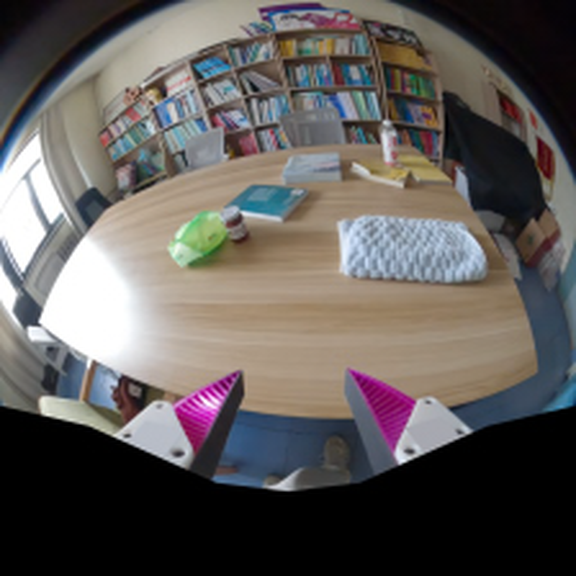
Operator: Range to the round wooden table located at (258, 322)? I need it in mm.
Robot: I'd say 429 mm.
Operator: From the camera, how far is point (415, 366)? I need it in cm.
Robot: 31.3 cm or so.
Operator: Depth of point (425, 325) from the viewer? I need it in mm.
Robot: About 353 mm from the camera.
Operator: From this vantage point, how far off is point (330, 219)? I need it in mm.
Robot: 589 mm, roughly.
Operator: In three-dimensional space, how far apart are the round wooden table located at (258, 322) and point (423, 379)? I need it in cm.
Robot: ~31.8 cm
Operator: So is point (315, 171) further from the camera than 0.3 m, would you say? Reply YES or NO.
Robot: YES
